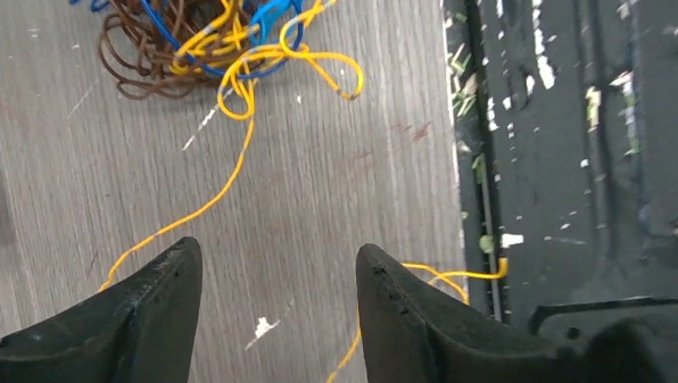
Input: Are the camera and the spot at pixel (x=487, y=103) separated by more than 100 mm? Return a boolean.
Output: true
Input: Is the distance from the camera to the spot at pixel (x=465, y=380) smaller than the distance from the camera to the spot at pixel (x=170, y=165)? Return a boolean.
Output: true
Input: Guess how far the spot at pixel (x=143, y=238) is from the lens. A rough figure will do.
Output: 238 mm
